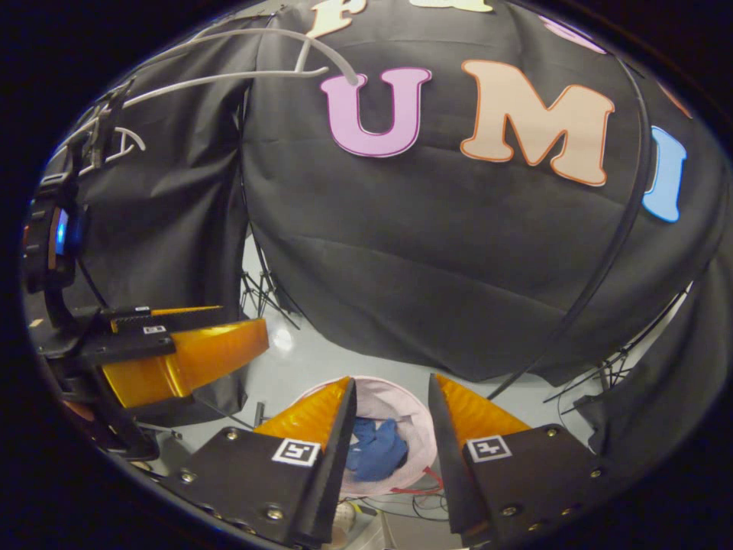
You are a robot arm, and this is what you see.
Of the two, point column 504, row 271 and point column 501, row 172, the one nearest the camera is point column 501, row 172.
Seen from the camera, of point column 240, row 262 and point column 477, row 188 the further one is point column 240, row 262.
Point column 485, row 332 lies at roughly 713 mm from the camera.
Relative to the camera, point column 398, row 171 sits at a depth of 522 mm.
